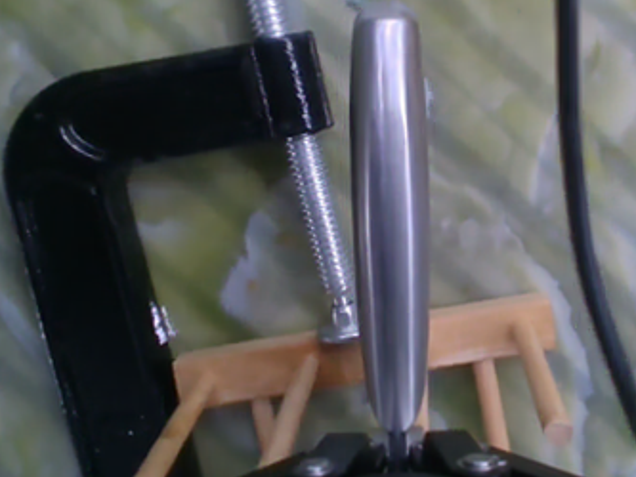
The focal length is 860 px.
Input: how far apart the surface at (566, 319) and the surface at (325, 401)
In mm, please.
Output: 107 mm.
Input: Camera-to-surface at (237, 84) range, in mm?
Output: 323 mm.
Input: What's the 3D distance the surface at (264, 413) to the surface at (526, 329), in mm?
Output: 113 mm.
